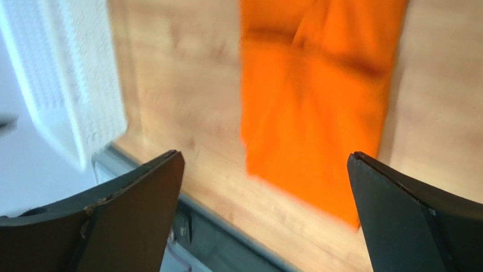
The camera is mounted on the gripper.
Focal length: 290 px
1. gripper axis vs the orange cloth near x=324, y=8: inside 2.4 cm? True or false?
false
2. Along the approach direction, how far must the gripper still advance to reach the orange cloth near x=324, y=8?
Roughly 6.0 in.
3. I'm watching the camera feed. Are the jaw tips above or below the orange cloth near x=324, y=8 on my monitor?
Below.
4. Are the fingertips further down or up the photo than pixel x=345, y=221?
Up.
